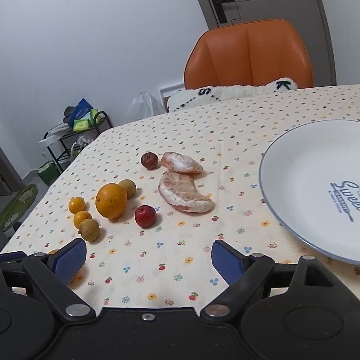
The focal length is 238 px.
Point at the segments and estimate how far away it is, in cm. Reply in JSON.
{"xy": [184, 193], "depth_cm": 26.3}
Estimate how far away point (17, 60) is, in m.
1.790
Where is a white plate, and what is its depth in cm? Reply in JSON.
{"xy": [332, 185], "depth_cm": 19.4}
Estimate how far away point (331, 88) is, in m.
0.371
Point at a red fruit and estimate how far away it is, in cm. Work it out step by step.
Position in the image: (145, 216)
Edge pixels: (134, 217), (157, 217)
Span in the image = 157 - 134 = 23 px
Physical span ≈ 2.5 cm
Distance = focal length · physical span / span in the image = 238 · 2.5 / 23 = 25.9 cm
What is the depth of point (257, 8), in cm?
112.5
